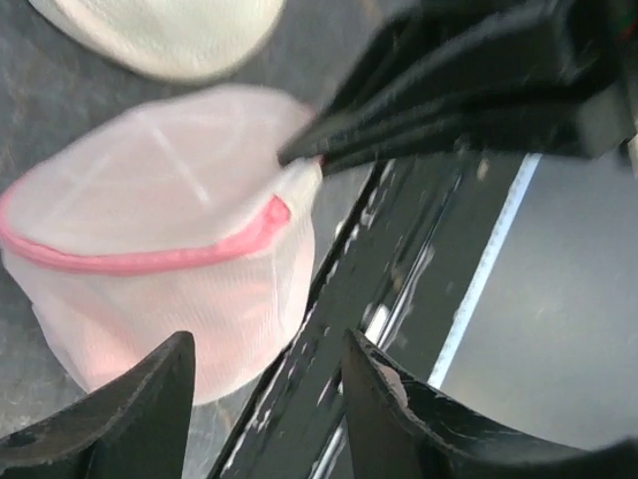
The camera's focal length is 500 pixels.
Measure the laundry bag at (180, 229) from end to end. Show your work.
Physical span ≈ 15.2 cm
Edges: (118, 118), (259, 371)
Span in pixels = √((259 - 118)² + (371 - 118)²) = 290 px
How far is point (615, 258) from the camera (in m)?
0.480
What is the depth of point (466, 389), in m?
0.402
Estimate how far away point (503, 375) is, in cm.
41.6
